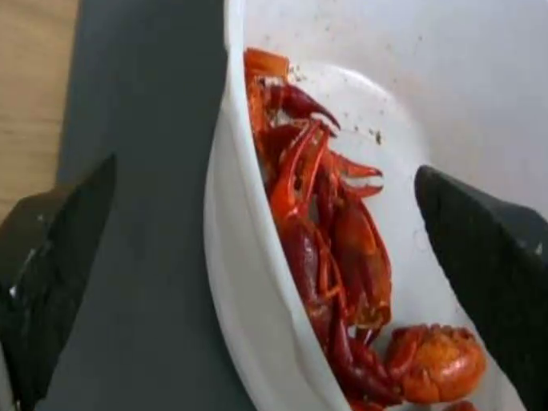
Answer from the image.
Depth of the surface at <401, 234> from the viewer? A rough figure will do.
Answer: 9 inches
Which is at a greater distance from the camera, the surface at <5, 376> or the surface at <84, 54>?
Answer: The surface at <84, 54>
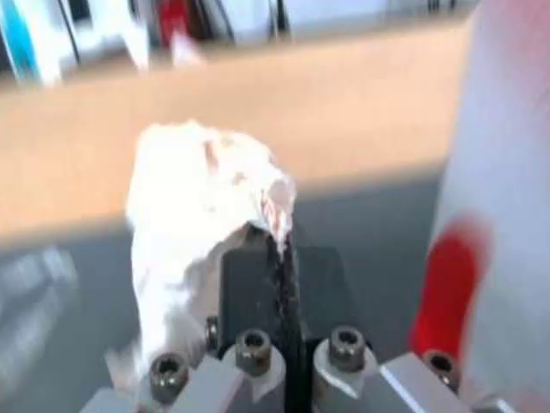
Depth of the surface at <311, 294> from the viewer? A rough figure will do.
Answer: 4 inches
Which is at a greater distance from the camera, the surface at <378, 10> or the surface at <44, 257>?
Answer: The surface at <378, 10>
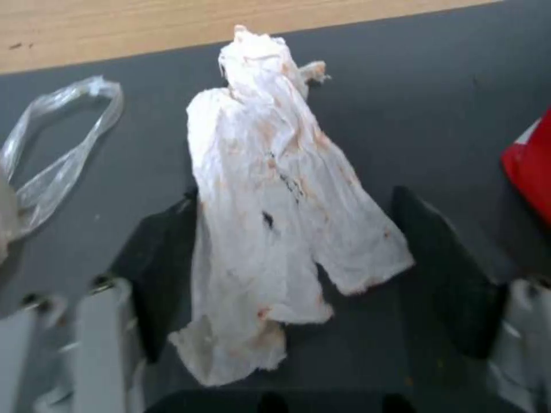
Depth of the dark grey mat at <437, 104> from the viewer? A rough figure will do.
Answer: 6 inches
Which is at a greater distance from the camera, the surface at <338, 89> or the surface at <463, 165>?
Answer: The surface at <338, 89>
